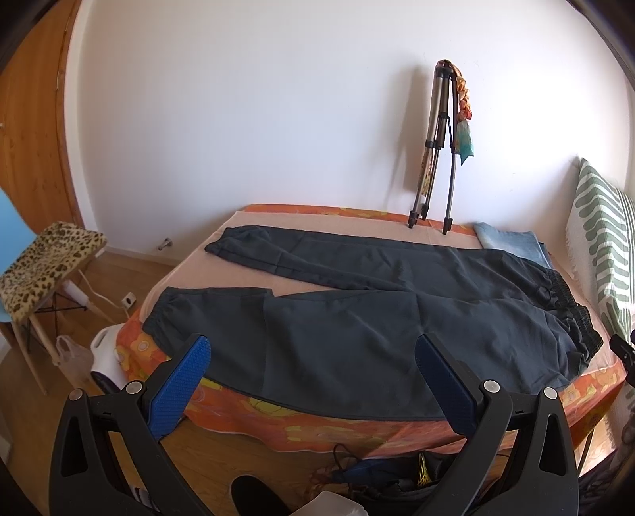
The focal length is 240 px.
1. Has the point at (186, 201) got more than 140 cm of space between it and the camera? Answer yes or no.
no
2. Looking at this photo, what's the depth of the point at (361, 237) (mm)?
approximately 544 mm
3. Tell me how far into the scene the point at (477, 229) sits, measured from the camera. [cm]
approximately 61.1 cm
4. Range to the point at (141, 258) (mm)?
approximately 1088 mm
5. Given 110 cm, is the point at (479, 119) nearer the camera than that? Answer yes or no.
yes
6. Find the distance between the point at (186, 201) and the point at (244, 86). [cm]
approximately 49.1 cm
